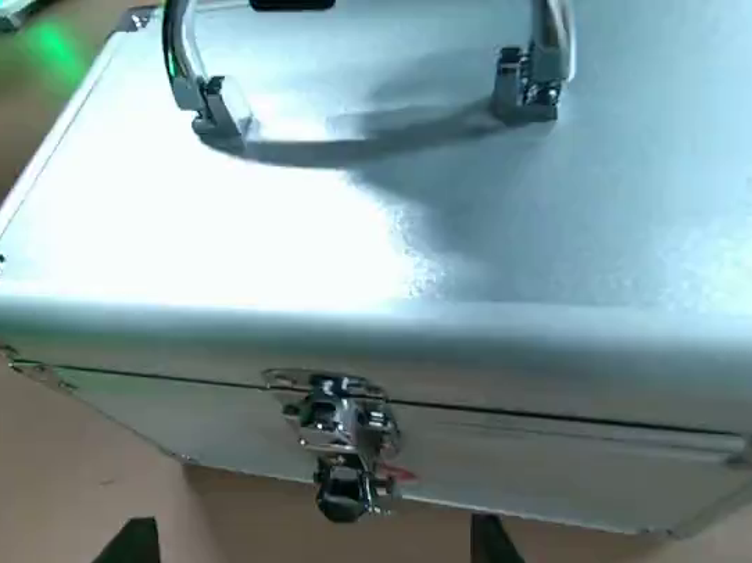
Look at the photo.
1. Looking at this frame, how far are the fingertips from the latch at pixel <339, 415>, in centimetres? Round it.
4
